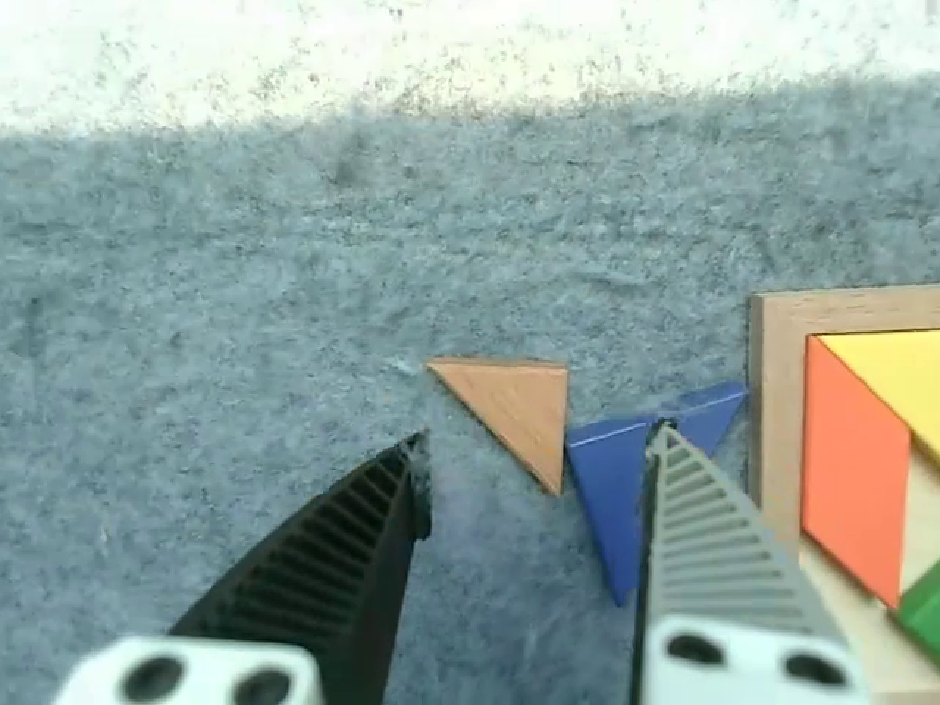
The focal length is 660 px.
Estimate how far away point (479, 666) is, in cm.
18.0
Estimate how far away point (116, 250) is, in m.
0.163
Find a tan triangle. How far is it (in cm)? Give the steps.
Pixel: (516, 411)
Endpoints: (490, 431), (560, 363)
Size in the image = √((560 − 490)² + (431 − 363)²) = 98 px
True size ≈ 2.4 cm
Distance = focal length × true size / size in the image = 660 × 2.4 / 98 = 16.2 cm
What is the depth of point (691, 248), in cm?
16.2
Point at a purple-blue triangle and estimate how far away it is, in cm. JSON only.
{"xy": [624, 476], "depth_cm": 16.3}
